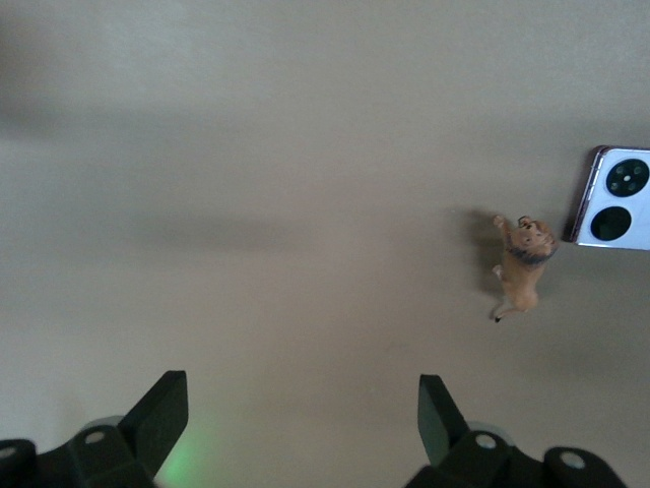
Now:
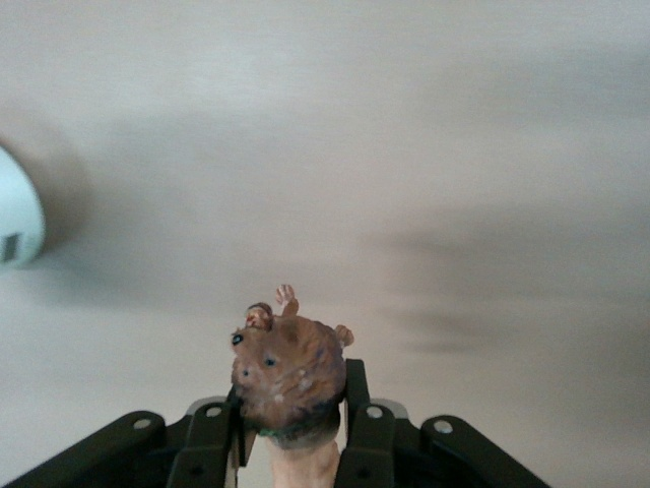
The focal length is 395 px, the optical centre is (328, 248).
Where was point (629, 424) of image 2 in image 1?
[397, 248]
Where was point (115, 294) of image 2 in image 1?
[17, 129]
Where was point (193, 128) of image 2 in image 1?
out of view
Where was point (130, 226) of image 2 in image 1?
[34, 66]
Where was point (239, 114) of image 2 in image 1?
out of view
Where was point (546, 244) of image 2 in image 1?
[341, 102]
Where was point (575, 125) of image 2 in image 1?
[355, 14]
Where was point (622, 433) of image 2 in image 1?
[393, 256]
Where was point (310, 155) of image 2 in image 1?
[180, 17]
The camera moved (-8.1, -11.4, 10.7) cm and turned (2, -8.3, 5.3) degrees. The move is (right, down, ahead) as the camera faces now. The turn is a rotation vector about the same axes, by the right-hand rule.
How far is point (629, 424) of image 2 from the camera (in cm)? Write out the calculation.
Same point in image 1: (397, 248)
Lens distortion: small
With the camera's turn undone = (397, 248) rotated by (-2, 8.3, -5.3) degrees = (458, 253)
Disparity in x = 458 - 629 = -171 px
Pixels from centre = 458 - 328 = 130 px
Depth = (focal length * move right - pixels from centre * move ahead) / disparity = (395 * (-8.1) - 130 * 10.7) / (-171) = (-3199.5 - 1391) / (-171) = -4590.5 / (-171) = 26.8 cm
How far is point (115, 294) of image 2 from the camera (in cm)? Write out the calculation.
Same point in image 1: (17, 129)
Lens distortion: small
With the camera's turn undone = (17, 129) rotated by (-2, 8.3, -5.3) degrees = (95, 178)
Disparity in y = 178 - 294 = -116 px
Pixels from centre = 178 - 248 = -70 px
Depth = (focal length * move down - pixels from centre * move ahead) / disparity = (395 * (-11.4) - (-70) * 10.7) / (-116) = (-4503 - (-749)) / (-116) = -3754 / (-116) = 32.4 cm
